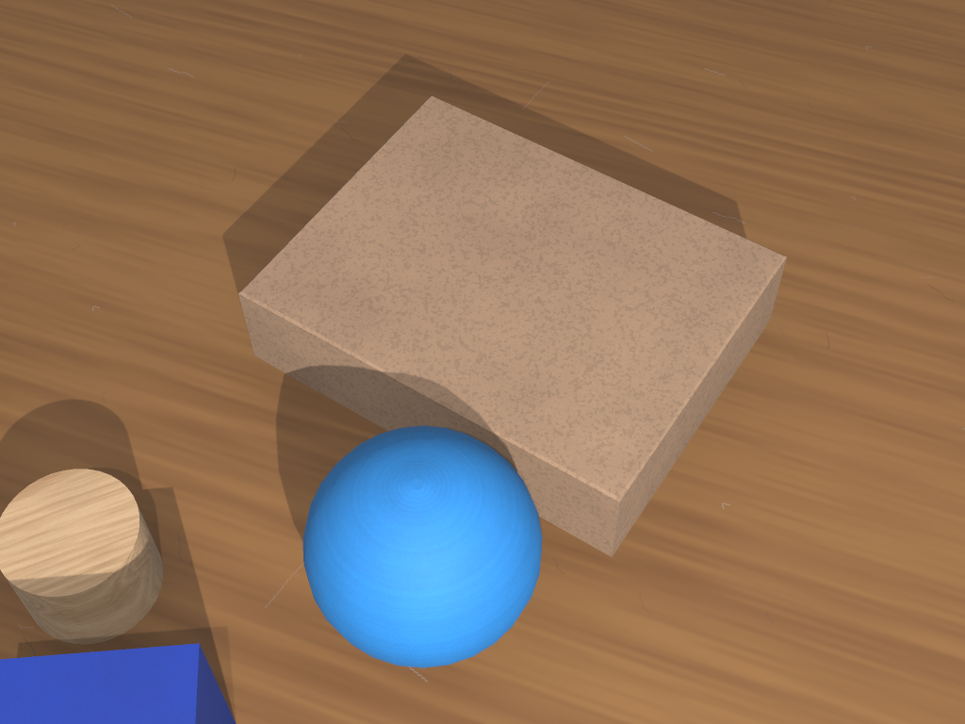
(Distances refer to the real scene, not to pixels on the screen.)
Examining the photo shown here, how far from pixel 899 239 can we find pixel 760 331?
0.236ft

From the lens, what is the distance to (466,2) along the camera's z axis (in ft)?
1.825

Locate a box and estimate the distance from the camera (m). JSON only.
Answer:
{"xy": [517, 312], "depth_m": 0.414}

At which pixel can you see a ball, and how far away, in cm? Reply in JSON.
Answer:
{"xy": [422, 547], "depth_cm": 33.6}

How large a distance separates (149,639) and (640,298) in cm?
18.2

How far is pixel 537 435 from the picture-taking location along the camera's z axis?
1.272ft

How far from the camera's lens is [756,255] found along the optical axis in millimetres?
427

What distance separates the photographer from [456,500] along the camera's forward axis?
0.342 metres

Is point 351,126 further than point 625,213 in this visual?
Yes

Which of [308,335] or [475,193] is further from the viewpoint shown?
[475,193]

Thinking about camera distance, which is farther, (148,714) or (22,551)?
(22,551)

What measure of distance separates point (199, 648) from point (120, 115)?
10.42 inches

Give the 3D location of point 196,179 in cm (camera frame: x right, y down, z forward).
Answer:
(-10.8, -6.9, 49.9)

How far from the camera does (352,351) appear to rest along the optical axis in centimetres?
40.7

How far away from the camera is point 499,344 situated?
1.336ft

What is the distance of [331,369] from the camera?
422 millimetres

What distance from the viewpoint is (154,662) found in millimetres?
326

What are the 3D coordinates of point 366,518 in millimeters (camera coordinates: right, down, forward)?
(-30, 40, 341)

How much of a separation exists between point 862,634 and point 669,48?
0.259 meters
